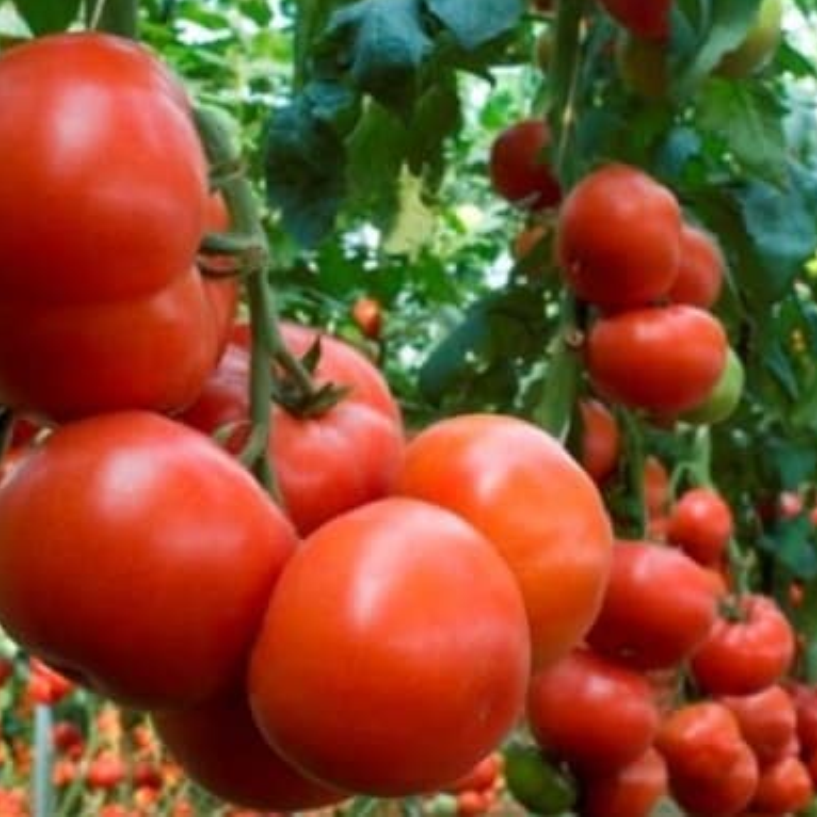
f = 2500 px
<question>What's the camera's distance to the tomato @ <75, 233>, in mm?</question>
<answer>610mm</answer>
